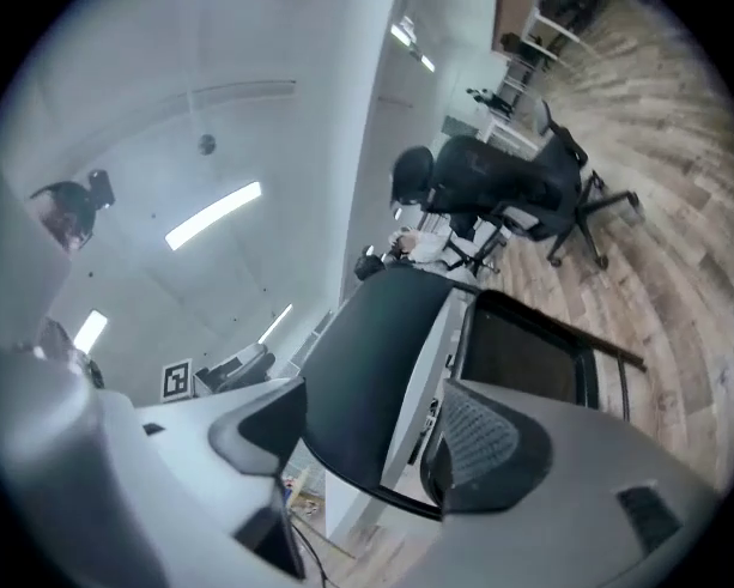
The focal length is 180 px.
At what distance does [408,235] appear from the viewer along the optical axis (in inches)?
77.32

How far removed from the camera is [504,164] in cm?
47.1

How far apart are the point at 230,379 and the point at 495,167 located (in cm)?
94.5

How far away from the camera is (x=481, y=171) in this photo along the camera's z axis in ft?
1.720

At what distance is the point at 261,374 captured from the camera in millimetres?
281

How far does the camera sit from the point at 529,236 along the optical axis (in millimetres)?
730

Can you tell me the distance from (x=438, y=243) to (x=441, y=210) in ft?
3.232

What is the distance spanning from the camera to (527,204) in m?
0.589

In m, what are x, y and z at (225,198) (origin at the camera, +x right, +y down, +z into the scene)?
(-1.595, -1.077, 1.595)

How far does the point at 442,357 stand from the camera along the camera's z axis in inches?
14.48

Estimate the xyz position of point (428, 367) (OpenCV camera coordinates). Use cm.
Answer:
(12.1, 14.5, 33.3)

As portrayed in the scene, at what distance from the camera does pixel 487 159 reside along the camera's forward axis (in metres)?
0.472

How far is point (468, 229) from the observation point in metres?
1.696

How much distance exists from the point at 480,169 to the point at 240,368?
2.928 ft

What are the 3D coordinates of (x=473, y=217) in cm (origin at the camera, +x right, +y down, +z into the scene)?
(112.1, -80.9, 165.5)
